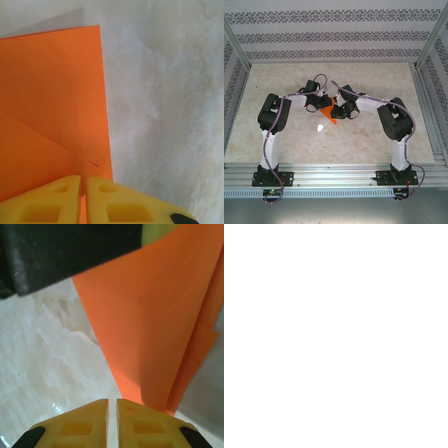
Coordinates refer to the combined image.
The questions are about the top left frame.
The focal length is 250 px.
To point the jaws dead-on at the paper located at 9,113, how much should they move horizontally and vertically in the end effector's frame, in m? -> left: 0.021 metres, up: 0.037 metres
